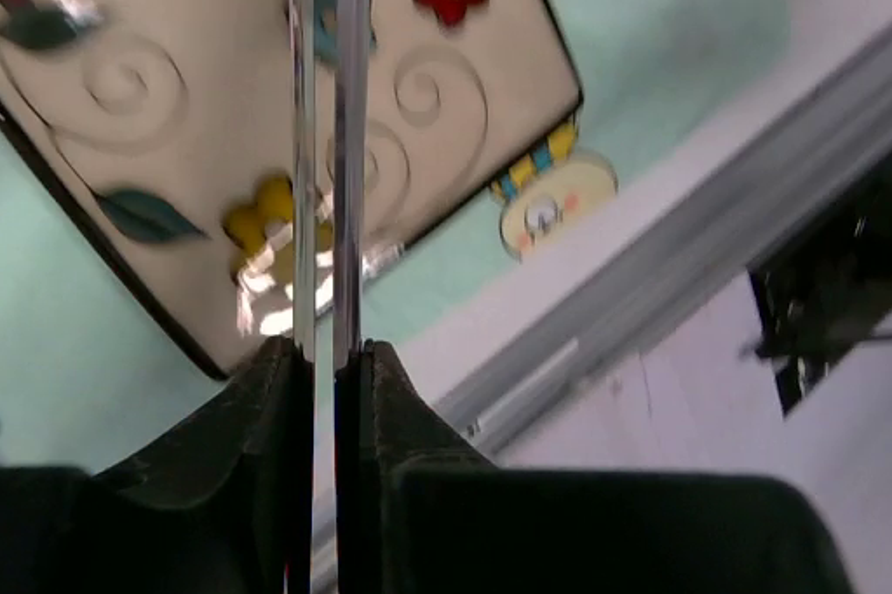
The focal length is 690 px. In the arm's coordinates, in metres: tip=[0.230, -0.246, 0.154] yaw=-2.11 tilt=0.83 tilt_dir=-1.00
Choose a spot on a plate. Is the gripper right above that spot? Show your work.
Plate: at (161, 81)
Going straight down, the gripper lands at: (203, 273)
Error right in the picture ≈ -0.012 m
Error up in the picture ≈ 0.071 m
Picture right, in the arm's axes = (cos(yaw), sin(yaw)) = (cos(-2.11), sin(-2.11)) = (-0.513, -0.858)
Picture up, in the arm's axes = (-sin(yaw), cos(yaw)) = (0.858, -0.513)
Move = error right × picture right + error up × picture up = -0.012 × (-0.513, -0.858) + 0.071 × (0.858, -0.513) = (0.067, -0.026) m
Goal = tip + move = (0.230, -0.246) + (0.067, -0.026) = (0.297, -0.272) m
Distance to move = √(0.067² + (-0.026)²) = 0.072 m
Lined up (within 0.02 m)? 0.072 ≥ 0.02, so no
